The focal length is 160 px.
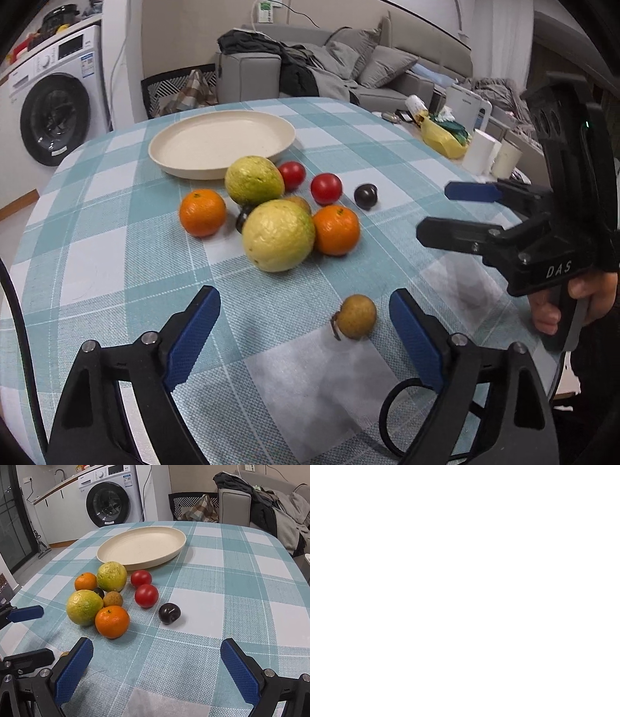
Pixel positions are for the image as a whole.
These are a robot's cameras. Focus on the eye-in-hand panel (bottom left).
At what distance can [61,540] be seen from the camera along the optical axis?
2.098 meters

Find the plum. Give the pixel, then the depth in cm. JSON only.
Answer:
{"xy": [169, 613], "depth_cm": 18.1}

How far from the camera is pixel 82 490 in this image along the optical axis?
1288 mm

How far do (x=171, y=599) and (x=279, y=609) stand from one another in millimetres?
174

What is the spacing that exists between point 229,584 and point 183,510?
6.313 feet

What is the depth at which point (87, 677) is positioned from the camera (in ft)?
0.476

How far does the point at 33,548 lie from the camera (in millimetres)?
1981

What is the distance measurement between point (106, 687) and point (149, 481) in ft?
4.781

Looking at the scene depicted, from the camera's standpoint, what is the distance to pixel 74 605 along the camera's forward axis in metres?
0.171

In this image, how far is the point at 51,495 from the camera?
1.571 meters

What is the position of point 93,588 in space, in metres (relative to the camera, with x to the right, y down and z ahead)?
(-0.100, -0.005, 0.236)

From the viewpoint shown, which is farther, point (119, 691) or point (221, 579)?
point (221, 579)

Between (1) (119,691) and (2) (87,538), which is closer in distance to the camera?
(1) (119,691)

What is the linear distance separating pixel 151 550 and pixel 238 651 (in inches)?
11.74

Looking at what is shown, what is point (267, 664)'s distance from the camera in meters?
0.124

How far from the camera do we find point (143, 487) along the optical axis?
1.160 metres

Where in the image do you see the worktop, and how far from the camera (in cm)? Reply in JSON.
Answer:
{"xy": [237, 599], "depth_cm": 20.5}

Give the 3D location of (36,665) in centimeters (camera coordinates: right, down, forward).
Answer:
(-10.6, 6.5, 9.4)
